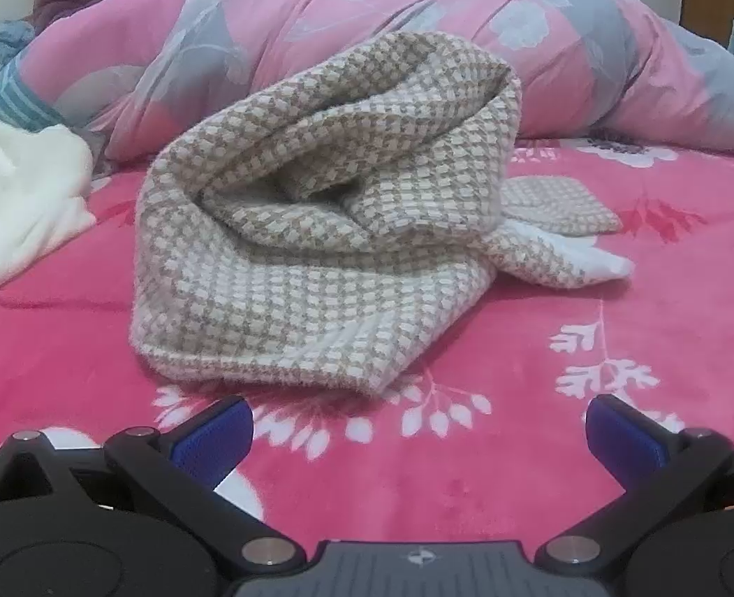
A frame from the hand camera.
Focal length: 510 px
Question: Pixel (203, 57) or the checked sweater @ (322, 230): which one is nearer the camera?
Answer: The checked sweater @ (322, 230)

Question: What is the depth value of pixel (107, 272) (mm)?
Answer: 459 millimeters

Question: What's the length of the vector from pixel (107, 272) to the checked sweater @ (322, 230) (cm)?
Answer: 23.1 centimeters

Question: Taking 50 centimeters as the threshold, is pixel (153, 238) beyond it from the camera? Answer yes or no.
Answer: No

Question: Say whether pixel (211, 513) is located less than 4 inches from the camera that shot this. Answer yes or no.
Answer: Yes

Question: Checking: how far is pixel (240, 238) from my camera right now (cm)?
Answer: 39.2 centimeters

